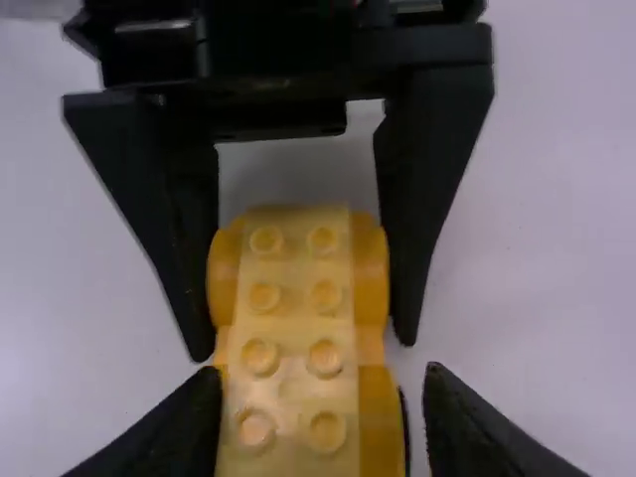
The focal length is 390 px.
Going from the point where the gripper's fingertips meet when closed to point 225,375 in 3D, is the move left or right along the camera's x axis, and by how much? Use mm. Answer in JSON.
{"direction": "left", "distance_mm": 23}

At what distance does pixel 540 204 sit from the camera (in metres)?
0.162

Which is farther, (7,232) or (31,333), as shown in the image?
(7,232)

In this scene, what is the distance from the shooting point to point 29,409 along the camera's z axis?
13.1 cm

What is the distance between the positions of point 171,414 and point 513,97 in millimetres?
200

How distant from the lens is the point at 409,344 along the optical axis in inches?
4.90

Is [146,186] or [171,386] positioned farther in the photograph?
[171,386]

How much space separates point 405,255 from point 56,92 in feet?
0.667

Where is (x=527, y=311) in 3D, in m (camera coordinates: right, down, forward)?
(0.076, 0.025, 0.142)

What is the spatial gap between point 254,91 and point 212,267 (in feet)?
0.161

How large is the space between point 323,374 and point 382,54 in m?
0.075

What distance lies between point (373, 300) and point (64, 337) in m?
0.115

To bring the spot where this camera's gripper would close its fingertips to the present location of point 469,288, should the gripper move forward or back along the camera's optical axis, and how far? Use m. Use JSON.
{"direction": "forward", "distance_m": 0.051}

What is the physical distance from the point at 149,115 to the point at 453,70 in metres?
0.071

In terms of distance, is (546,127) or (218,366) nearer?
(218,366)

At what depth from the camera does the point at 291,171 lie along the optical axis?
0.569 ft

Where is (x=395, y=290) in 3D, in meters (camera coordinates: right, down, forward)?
(0.022, 0.014, 0.115)

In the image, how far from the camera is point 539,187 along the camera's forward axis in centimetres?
16.6

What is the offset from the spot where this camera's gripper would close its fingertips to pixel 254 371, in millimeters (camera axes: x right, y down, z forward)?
(-16, -4, -3)

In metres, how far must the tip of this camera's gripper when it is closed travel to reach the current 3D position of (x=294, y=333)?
0.014

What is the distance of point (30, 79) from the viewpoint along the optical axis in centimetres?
20.6

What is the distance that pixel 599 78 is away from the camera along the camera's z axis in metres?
0.195

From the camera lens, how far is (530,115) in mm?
185

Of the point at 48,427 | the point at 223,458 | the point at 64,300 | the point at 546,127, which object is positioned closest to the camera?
the point at 223,458

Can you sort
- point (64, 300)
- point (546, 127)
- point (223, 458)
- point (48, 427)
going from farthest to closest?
point (546, 127), point (64, 300), point (48, 427), point (223, 458)

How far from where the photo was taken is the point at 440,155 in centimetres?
9.4

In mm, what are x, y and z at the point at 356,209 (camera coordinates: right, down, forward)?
(15, -14, 164)
